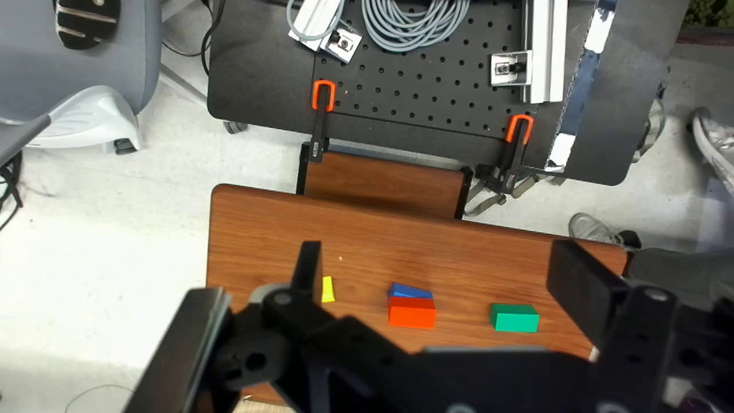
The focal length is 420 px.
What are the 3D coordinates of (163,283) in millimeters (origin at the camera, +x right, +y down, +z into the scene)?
(-717, 266, 1480)

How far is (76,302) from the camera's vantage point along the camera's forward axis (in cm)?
150.8

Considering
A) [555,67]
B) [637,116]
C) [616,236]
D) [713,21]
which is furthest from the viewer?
[616,236]

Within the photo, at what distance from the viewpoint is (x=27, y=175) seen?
138.2 cm

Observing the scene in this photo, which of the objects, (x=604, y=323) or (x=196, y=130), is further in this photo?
(x=196, y=130)

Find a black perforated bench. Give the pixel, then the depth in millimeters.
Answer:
[413,85], 556 millimeters

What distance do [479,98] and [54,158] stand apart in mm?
1417

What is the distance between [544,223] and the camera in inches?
53.02

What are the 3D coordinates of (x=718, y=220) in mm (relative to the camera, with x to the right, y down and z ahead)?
(1117, 40, 1338)

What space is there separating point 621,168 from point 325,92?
0.420m

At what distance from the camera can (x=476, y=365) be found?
0.091 meters

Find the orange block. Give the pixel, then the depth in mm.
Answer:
(412,312), 585 mm

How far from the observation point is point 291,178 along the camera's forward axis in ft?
4.516

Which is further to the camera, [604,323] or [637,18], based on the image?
[637,18]

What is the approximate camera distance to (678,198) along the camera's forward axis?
1319 mm

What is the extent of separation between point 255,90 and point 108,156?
1025mm

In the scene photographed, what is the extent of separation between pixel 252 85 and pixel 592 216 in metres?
1.171

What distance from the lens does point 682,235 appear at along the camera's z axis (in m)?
1.354

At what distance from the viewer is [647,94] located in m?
0.549
